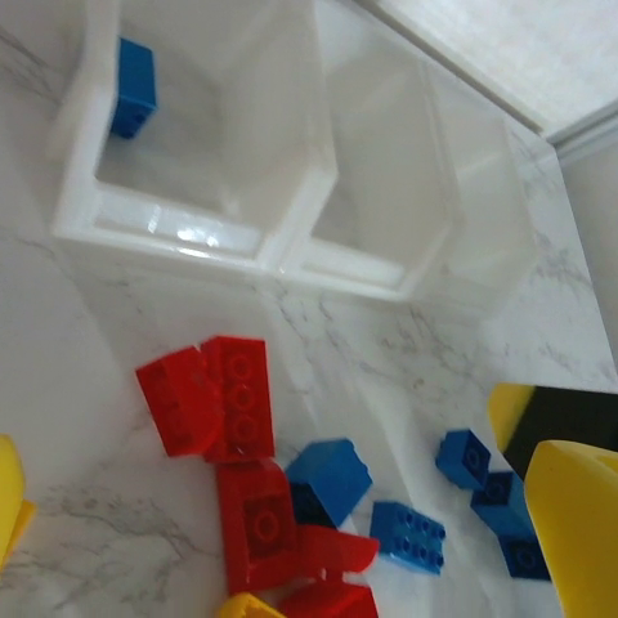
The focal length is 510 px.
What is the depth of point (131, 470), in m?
0.238
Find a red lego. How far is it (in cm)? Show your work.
Location: (180, 392)
Edges: (166, 356), (203, 451)
Apparent span = √((203 - 166)² + (451 - 356)²) = 102 px
True span ≈ 4.6 cm
Distance = focal length × true span / apparent span = 510 × 4.6 / 102 = 23.0 cm
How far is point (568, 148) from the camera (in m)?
0.769
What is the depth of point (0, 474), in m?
0.087
